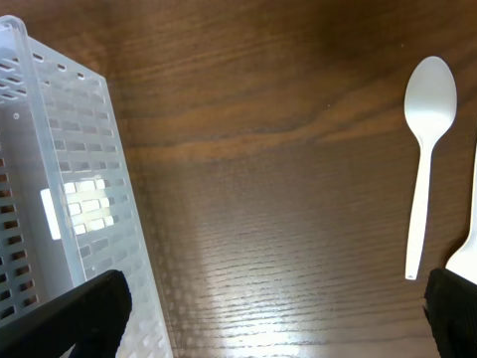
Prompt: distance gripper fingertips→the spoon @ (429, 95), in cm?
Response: It's 20.8cm.

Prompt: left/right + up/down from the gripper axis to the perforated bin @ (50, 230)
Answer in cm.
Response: Move 19.6cm to the left and 8.8cm down.

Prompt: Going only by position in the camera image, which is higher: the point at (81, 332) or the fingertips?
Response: The fingertips are higher in the camera image.

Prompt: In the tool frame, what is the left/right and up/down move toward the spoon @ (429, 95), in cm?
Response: You'd move 11.6cm to the right and 2.8cm up.

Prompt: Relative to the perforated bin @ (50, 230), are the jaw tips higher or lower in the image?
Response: In the image, the jaw tips appear lower than the perforated bin @ (50, 230).

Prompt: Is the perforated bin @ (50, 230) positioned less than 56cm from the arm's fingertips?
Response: yes

